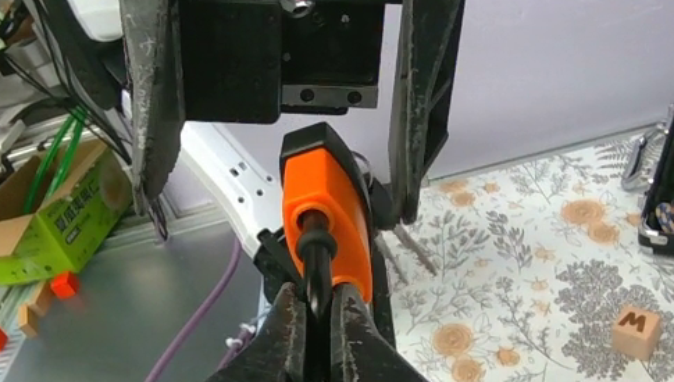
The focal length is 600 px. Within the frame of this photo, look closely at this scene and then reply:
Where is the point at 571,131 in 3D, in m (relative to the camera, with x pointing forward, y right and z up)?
(0.855, 0.329, 0.083)

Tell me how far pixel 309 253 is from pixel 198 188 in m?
0.766

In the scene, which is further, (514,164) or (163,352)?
(514,164)

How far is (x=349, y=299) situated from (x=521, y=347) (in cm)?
46.9

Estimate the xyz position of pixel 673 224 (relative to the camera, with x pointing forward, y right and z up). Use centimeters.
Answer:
(56.9, 31.6, -3.2)

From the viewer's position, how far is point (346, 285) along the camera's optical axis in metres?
0.137

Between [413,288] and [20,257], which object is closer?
[413,288]

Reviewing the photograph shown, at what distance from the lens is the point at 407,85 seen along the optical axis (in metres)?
0.189

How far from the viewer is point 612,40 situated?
0.783m

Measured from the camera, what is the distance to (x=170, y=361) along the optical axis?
25.97 inches

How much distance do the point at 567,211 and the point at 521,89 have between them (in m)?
0.214

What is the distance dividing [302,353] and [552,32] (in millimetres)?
767

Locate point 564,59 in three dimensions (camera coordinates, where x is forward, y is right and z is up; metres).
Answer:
(0.794, 0.295, 0.171)

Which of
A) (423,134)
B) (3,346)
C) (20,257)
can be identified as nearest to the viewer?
(423,134)

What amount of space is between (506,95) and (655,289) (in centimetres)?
35.0

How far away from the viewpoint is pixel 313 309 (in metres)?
0.121

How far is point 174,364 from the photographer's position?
2.149 feet

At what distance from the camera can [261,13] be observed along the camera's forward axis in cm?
21.9

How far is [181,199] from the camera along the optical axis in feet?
2.937

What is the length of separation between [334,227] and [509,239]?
0.543 metres

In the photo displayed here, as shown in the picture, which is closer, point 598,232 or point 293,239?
point 293,239

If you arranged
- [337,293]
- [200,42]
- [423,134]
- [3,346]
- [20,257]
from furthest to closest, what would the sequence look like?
[20,257] > [3,346] > [200,42] > [423,134] > [337,293]

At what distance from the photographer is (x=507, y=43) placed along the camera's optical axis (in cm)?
78.1
